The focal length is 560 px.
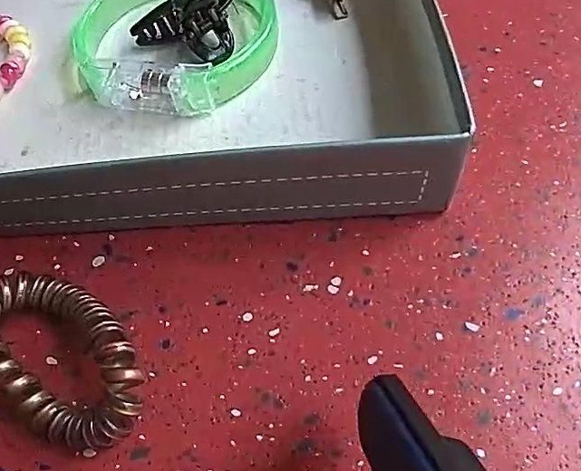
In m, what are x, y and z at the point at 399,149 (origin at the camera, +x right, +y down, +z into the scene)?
(0.027, -0.020, 0.134)

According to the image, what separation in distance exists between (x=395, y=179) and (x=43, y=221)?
102mm

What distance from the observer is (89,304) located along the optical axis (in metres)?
0.138

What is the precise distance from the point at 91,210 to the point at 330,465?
0.312ft

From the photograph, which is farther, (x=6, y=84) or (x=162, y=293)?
(x=6, y=84)

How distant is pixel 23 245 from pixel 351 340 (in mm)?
106

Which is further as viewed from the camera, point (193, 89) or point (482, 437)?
point (193, 89)

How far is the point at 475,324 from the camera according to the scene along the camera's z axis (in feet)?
0.485

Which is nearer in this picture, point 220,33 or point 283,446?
point 283,446

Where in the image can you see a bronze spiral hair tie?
(53,361)

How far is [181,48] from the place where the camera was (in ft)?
0.642

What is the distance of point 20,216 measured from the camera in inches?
6.00

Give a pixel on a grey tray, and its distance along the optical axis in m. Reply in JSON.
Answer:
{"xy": [90, 207], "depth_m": 0.150}

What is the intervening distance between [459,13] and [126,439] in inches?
7.66

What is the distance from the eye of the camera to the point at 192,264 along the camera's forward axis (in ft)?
0.523

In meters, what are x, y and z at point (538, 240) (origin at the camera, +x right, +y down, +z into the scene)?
(0.077, 0.001, 0.159)

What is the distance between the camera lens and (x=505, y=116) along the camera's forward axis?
18.1 cm

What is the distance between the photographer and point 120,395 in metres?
0.125

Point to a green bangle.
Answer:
(180, 40)

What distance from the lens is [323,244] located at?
0.161 metres
